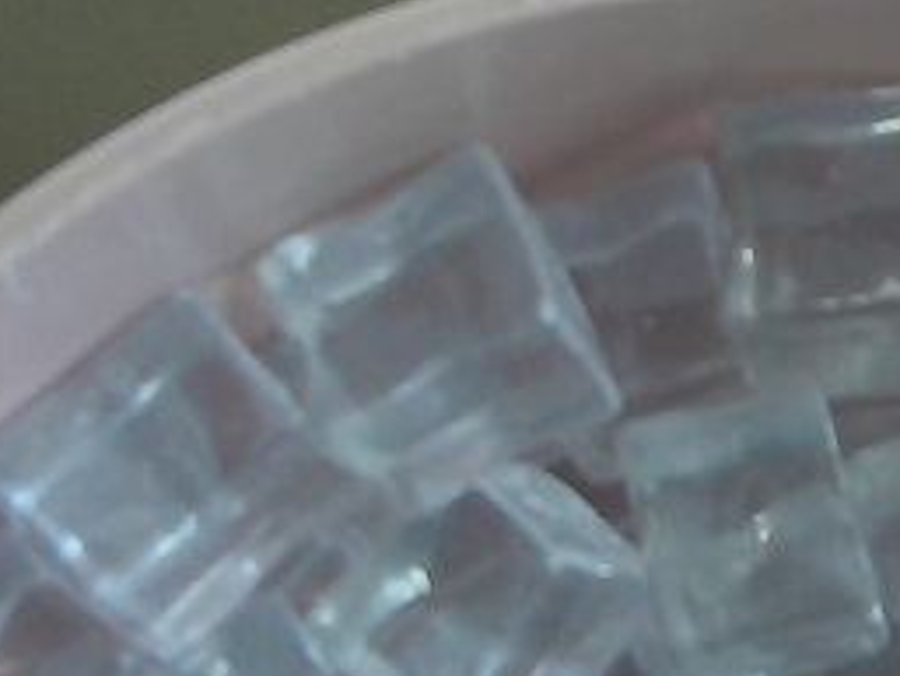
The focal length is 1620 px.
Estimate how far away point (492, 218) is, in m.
0.15
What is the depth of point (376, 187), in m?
0.14
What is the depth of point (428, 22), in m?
0.12
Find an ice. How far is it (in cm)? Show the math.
Position in the image: (852, 183)
Endpoints: (845, 94), (866, 395)
Size in pixels = √((866 - 845)² + (395 - 94)²) = 302 px
Actual size ≈ 2.9 cm
Distance from the camera = focal length · actual size / size in pixels = 1620 · 2.9 / 302 = 15.6 cm
